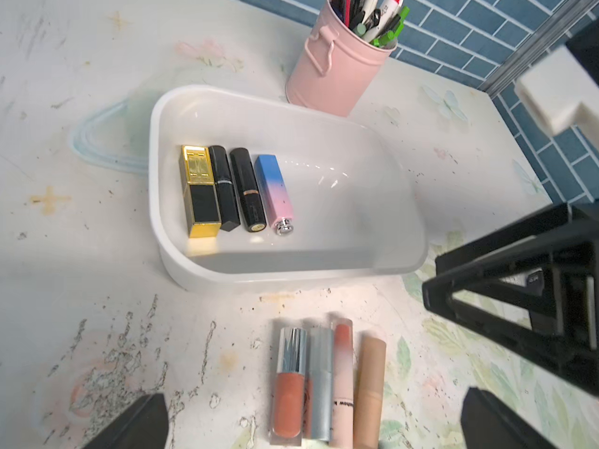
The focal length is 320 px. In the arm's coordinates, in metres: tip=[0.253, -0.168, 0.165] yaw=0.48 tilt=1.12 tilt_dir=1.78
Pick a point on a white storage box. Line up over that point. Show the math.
White storage box: pixel (361, 209)
Going straight down, the gripper lands at: (200, 421)
Gap right in the picture ≈ 0.148 m
Gap up in the picture ≈ 0.205 m
Picture right, in the arm's axes = (cos(yaw), sin(yaw)) = (cos(0.48), sin(0.48)) = (0.887, 0.462)
Picture up, in the arm's axes = (-sin(yaw), cos(yaw)) = (-0.462, 0.887)
Move = gap right × picture right + gap up × picture up = 0.148 × (0.887, 0.462) + 0.205 × (-0.462, 0.887) = (0.037, 0.250) m
Goal = tip + move = (0.253, -0.168) + (0.037, 0.250) = (0.290, 0.082) m
Length of the move = √(0.037² + 0.250²) = 0.253 m
Lined up already (within 0.02 m)? 0.253 ≥ 0.02, so no
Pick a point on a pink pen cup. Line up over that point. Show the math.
Pink pen cup: pixel (335, 65)
Going straight down, the gripper lands at: (200, 421)
Gap right in the picture ≈ 0.070 m
Gap up in the picture ≈ 0.315 m
Picture right, in the arm's axes = (cos(yaw), sin(yaw)) = (cos(0.48), sin(0.48)) = (0.887, 0.462)
Picture up, in the arm's axes = (-sin(yaw), cos(yaw)) = (-0.462, 0.887)
Move = gap right × picture right + gap up × picture up = 0.070 × (0.887, 0.462) + 0.315 × (-0.462, 0.887) = (-0.083, 0.312) m
Goal = tip + move = (0.253, -0.168) + (-0.083, 0.312) = (0.170, 0.144) m
Length of the move = √((-0.083)² + 0.312²) = 0.323 m
Lined up already (within 0.02 m)? 0.323 ≥ 0.02, so no
